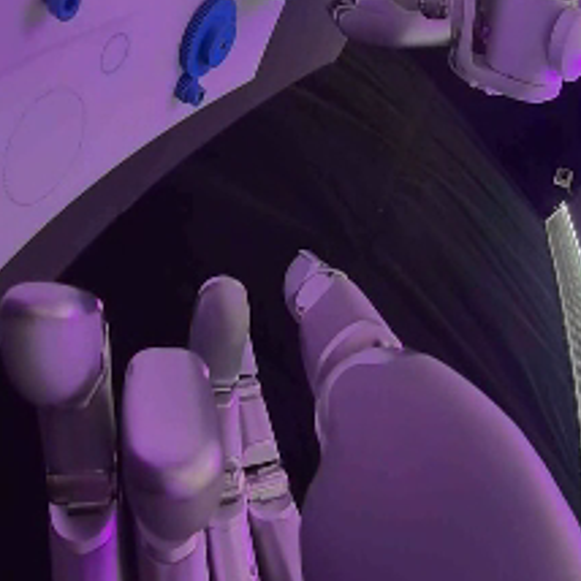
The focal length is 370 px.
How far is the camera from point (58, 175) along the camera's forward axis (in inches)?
8.63

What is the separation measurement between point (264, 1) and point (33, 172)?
0.256m

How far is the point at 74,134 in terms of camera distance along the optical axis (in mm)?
214

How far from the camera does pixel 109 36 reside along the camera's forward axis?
0.194 m

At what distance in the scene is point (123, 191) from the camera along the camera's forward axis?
13.15 inches

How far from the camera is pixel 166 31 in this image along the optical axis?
0.241m

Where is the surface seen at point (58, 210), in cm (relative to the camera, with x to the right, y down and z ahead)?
(-16.5, -5.3, 23.8)

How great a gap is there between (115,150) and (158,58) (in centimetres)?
6.5

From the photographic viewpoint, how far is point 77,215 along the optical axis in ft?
0.921

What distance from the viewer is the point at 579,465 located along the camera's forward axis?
3.801 ft

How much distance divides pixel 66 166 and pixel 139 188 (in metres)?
0.141

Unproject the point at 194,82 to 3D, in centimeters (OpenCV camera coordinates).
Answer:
(-8.2, -14.4, 30.0)

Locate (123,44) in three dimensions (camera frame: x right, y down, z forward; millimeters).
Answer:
(-105, -128, 209)

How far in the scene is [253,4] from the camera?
12.83 inches

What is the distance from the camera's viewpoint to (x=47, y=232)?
0.248m
